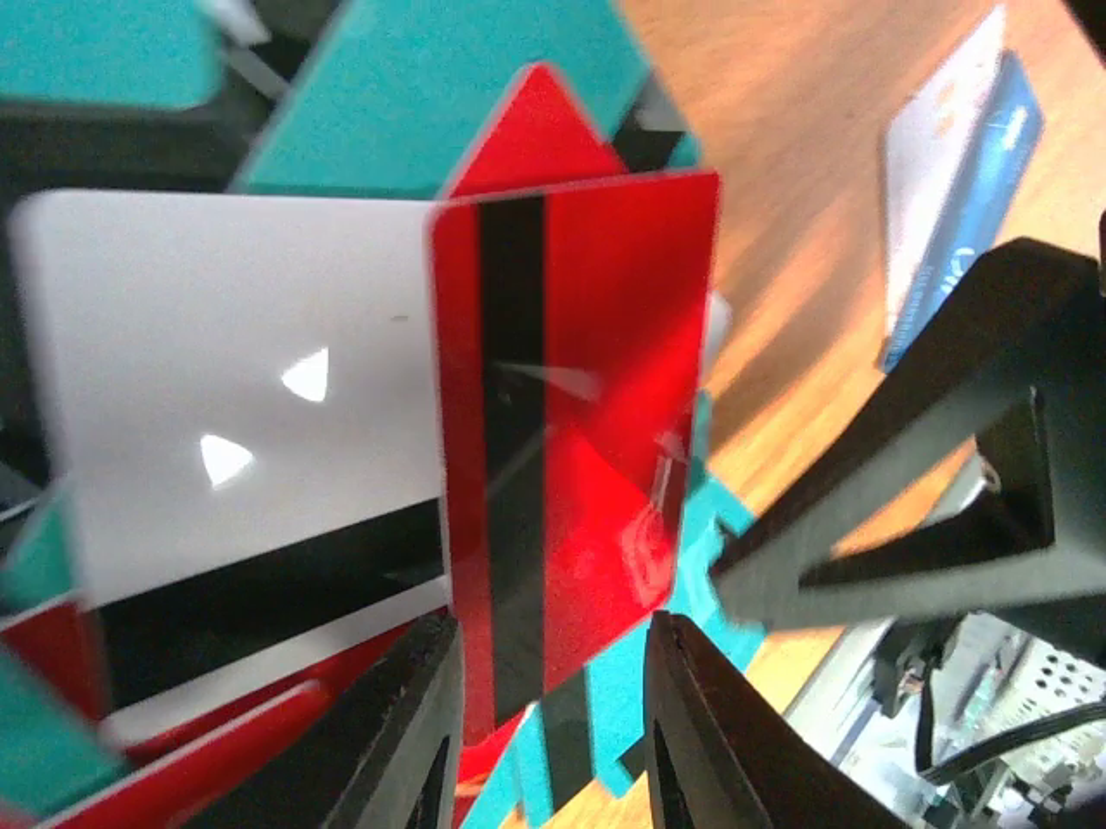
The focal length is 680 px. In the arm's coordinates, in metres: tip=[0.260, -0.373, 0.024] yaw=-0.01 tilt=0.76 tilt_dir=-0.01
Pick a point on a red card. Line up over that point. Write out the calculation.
Red card: pixel (571, 289)
Going straight down, the gripper lands at: (502, 608)
Error right in the image: about 0.013 m
Error up in the image: about 0.047 m
Image right, in the arm's axes = (cos(yaw), sin(yaw)) = (cos(-0.01), sin(-0.01)) = (1.000, -0.010)
Image up, in the arm's axes = (-sin(yaw), cos(yaw)) = (0.010, 1.000)
Move = error right * image right + error up * image up = 0.013 * (1.000, -0.010) + 0.047 * (0.010, 1.000) = (0.013, 0.047) m
Goal = tip + move = (0.260, -0.373) + (0.013, 0.047) = (0.273, -0.326) m
Length of the move = sqrt(0.013^2 + 0.047^2) = 0.049 m
Lined up already (within 0.02 m)? 0.049 >= 0.02, so no
